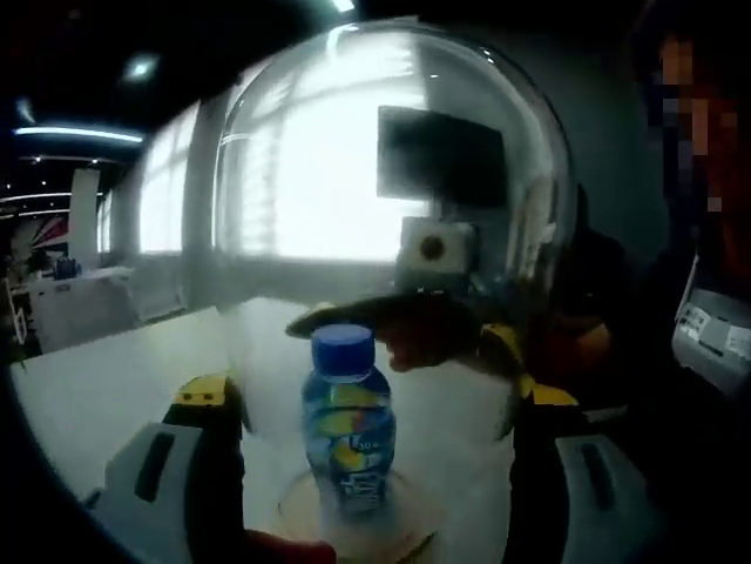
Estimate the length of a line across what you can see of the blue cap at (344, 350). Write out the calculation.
Physical size ≈ 3.5 cm
Opposite edges: (312, 350), (373, 350)
Size in pixels = 373 - 312 = 61 px
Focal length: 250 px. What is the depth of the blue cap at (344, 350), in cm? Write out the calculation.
Depth = focal length * physical size / size in pixels = 250 * 3.5 / 61 = 14.3 cm
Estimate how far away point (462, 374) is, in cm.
49.2
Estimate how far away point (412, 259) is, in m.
0.25
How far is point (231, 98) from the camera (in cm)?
170.1
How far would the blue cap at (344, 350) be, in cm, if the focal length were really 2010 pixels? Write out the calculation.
Depth = focal length * physical size / size in pixels = 2010 * 3.5 / 61 = 115.3 cm
